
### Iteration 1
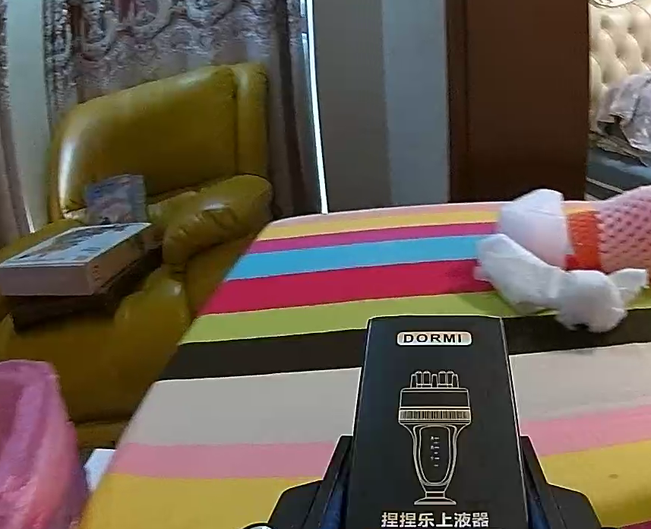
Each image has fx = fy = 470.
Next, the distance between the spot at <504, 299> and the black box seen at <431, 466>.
241 mm


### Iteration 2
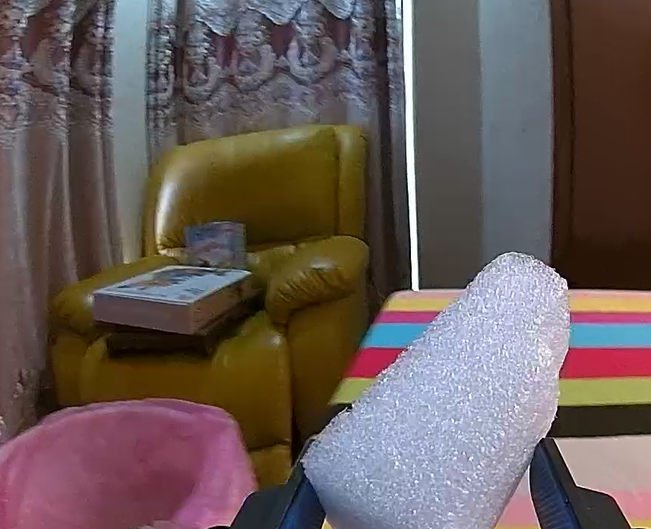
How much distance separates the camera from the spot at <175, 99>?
1921 mm

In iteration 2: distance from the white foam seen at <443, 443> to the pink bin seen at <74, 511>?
375 mm

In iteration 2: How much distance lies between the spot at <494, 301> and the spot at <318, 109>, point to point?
1853 mm

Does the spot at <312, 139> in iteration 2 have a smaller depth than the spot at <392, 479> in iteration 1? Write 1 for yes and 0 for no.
0

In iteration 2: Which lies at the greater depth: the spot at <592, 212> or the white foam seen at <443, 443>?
the spot at <592, 212>

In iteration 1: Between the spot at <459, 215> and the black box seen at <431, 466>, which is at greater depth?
the spot at <459, 215>

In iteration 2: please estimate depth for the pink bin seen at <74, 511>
318 mm

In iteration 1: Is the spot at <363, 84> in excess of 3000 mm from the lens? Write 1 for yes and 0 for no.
0

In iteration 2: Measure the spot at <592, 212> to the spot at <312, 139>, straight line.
1089 mm

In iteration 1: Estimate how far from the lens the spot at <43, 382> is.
225 mm

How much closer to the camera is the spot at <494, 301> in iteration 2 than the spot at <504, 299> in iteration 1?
193 mm

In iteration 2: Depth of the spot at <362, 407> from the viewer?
99 mm

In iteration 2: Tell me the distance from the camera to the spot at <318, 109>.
1853 mm

